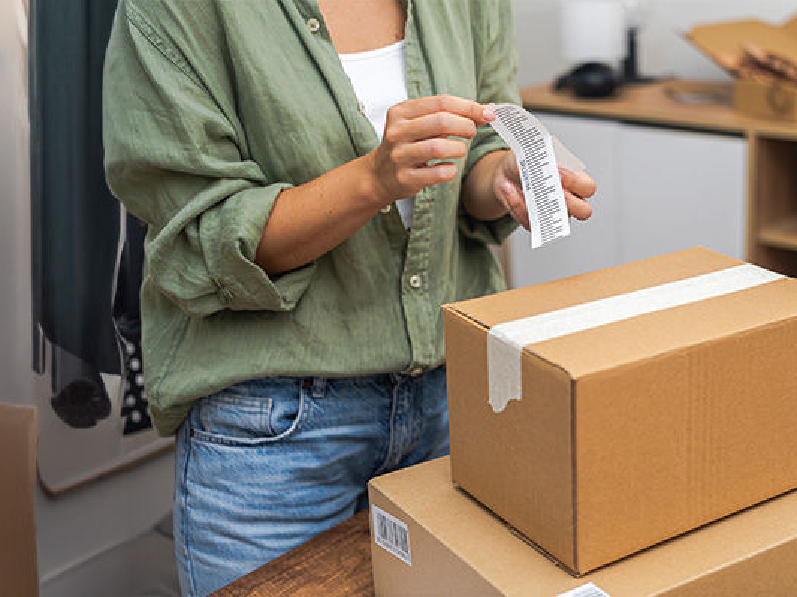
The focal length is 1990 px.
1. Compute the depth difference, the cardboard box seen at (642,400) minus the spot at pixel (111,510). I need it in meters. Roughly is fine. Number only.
-1.4
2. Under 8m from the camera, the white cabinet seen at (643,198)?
Yes.
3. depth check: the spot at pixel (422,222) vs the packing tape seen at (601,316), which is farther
spot at pixel (422,222)
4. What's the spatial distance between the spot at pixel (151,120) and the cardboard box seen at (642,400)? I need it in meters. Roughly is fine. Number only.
0.5
